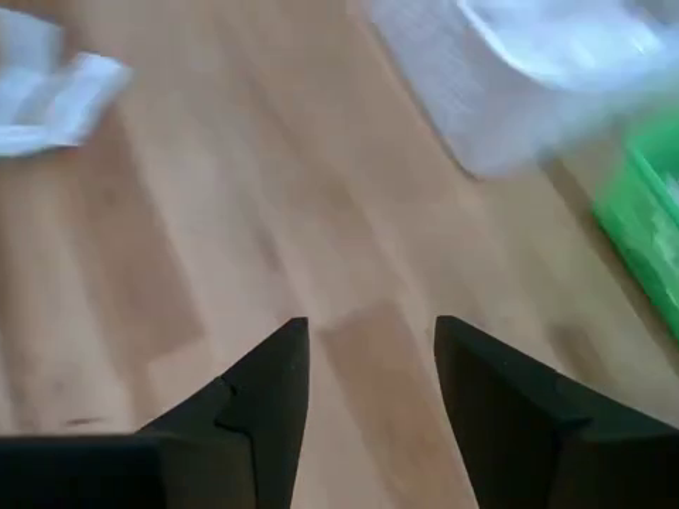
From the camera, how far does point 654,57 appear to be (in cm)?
14.7

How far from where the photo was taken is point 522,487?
6.8cm

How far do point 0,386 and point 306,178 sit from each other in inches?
6.46

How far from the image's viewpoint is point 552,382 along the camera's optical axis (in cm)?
7.1

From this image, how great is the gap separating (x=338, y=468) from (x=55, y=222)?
174mm

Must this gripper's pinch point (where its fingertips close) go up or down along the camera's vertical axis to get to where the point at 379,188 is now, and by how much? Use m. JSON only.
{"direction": "up", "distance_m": 0.050}

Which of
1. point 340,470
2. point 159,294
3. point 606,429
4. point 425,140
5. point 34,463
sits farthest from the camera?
point 425,140

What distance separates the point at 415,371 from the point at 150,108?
0.19 m

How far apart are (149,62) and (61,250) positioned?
110 mm

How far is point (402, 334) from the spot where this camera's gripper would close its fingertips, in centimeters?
9.6

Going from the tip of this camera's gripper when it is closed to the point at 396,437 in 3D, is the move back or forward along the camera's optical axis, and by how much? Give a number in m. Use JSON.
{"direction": "forward", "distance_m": 0.080}

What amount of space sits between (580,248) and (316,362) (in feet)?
0.43

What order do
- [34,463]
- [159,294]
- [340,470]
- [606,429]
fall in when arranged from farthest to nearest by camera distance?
[159,294], [340,470], [606,429], [34,463]

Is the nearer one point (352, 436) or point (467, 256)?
point (352, 436)

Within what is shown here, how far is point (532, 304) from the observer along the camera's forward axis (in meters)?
0.20

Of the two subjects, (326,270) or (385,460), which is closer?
(385,460)

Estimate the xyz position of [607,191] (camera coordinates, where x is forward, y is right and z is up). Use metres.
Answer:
(0.196, 0.114, 0.027)

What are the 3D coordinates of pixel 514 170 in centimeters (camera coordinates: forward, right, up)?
(22.4, 8.5, 4.1)

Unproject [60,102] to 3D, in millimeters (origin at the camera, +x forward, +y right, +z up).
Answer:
(235, -144, 79)

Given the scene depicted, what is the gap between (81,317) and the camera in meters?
0.21

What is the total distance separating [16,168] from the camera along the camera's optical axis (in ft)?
0.75

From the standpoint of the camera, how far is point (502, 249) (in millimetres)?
213

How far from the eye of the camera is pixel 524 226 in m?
0.22

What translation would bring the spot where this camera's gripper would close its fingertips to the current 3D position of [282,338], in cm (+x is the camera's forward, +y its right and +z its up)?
(-1.9, -2.1, 0.2)

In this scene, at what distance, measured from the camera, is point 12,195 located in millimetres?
224

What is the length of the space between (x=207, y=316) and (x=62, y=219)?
8.8cm
